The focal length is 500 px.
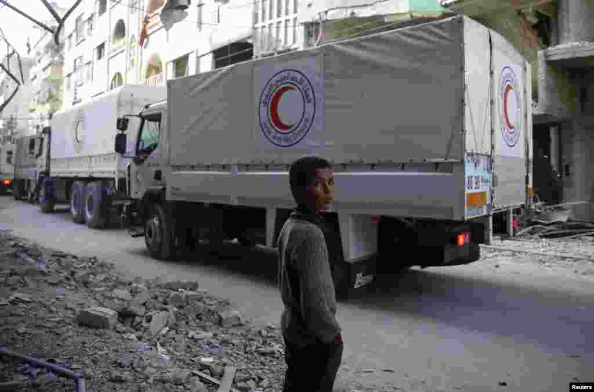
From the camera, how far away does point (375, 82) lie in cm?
554

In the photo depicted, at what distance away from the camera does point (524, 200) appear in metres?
6.68

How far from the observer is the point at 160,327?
4266 millimetres

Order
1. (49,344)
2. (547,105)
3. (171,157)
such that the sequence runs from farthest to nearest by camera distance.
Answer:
(547,105)
(171,157)
(49,344)

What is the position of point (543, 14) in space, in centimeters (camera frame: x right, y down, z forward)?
(666, -490, 1338)

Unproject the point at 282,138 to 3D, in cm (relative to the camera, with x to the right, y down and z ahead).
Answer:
(-18, -75, 643)

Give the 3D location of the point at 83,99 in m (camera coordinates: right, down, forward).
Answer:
(-15.33, -6.95, 35.53)

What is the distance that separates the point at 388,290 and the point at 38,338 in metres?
4.28

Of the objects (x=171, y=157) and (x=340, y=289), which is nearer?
(x=340, y=289)

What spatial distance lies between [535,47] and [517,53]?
8.26 m

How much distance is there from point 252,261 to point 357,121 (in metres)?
3.79

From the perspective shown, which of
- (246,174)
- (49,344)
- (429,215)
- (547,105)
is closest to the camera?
(49,344)

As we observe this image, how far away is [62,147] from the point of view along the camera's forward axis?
16.7m

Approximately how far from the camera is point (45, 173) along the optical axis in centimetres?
1847

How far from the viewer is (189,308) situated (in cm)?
486

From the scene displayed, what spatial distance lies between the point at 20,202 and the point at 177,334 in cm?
2313

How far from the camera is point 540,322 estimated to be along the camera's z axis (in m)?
5.16

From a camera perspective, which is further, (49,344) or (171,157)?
(171,157)

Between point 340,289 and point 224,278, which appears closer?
point 340,289

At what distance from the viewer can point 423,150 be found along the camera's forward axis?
16.8 ft

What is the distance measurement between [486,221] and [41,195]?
56.3 feet

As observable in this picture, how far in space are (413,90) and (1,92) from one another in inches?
187

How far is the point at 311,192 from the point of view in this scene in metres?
2.05
